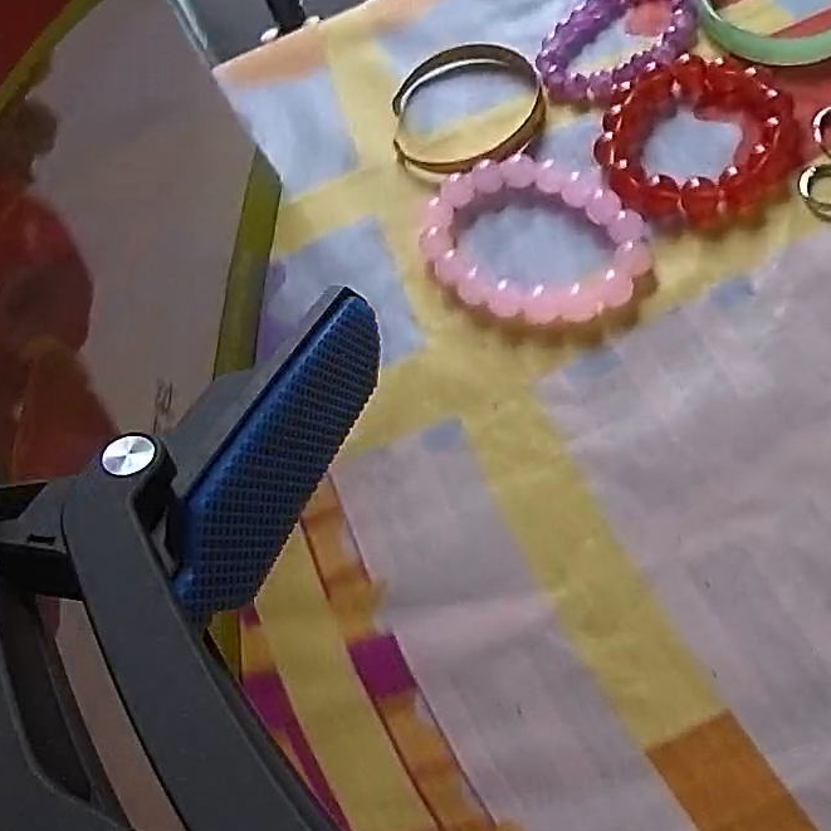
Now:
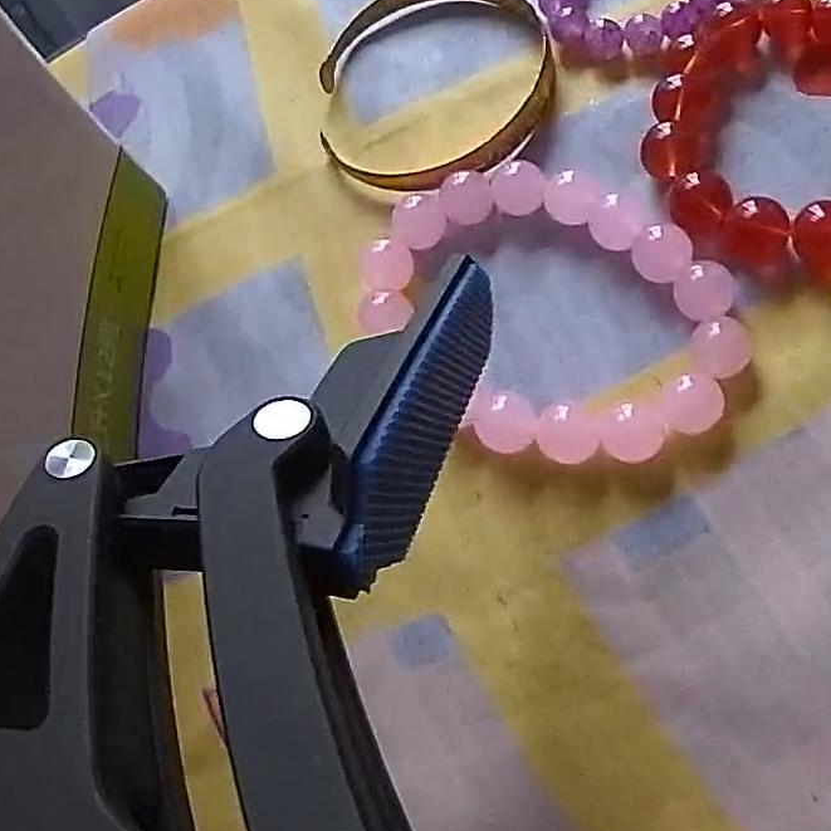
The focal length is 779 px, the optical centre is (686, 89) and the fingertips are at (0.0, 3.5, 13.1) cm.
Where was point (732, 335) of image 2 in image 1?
[640, 251]
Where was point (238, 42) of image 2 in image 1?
[327, 83]
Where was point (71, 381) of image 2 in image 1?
[223, 287]
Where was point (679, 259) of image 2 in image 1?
[612, 210]
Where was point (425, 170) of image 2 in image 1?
[463, 160]
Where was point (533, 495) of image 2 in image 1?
[518, 343]
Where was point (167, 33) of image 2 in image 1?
[273, 76]
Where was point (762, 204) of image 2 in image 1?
[662, 178]
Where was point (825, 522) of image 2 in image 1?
[691, 362]
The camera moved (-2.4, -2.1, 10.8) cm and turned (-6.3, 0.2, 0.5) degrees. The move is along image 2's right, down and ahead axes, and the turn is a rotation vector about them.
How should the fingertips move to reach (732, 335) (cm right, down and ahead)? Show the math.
In image 1: (640, 251)
Lens distortion: small
With the camera's turn undone = (640, 251) rotated by (6.3, -0.2, -0.5) degrees = (639, 164)
Disparity in y = 164 - 335 = -171 px
Pixels from centre = 164 - 89 = 75 px
Depth = (focal length * move down - pixels from centre * move ahead) / disparity = (779 * (-2.1) - 75 * 10.8) / (-171) = (-1635.9 - 810) / (-171) = -2445.9 / (-171) = 14.3 cm
Right of the camera: about 0.9 cm
Down from the camera: about 4.7 cm
From the fingertips = (right, down, depth) - fingertips = (0.9, 4.7, 14.3) - (0.0, 3.5, 13.1) = (0.9, 1.2, 1.2) cm
Between the fingers? maybe
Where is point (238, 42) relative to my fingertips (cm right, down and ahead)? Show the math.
In image 1: (327, 83)
Lens distortion: too large to triangulate
Estimated depth: about 20.4 cm
Right of the camera: about -13.4 cm
Down from the camera: about -1.4 cm
From the fingertips = (right, down, depth) - fingertips = (-13.4, -1.4, 20.4) - (0.0, 3.5, 13.1) = (-13.4, -4.9, 7.3) cm
Between the fingers? no
